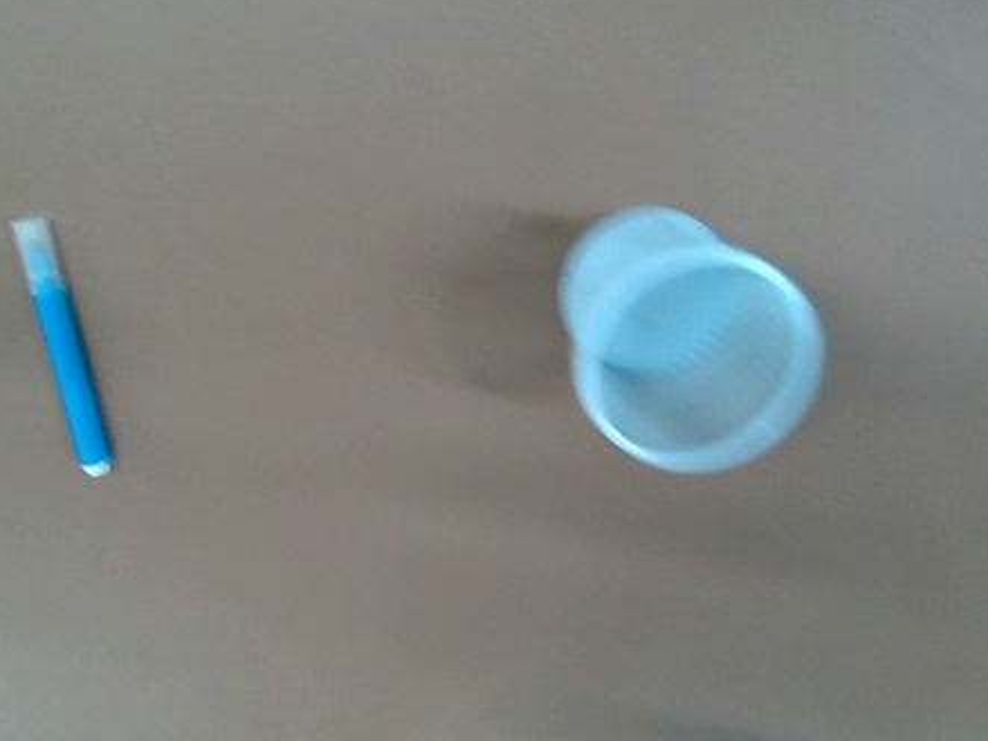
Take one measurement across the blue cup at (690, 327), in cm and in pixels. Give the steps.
Real size ≈ 8.9 cm
Edge pixels: (622, 448), (737, 247)
Size in the image = √((737 − 622)² + (448 − 247)²) = 232 px
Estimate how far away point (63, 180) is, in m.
0.404
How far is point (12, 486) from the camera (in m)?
0.476
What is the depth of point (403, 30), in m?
0.374
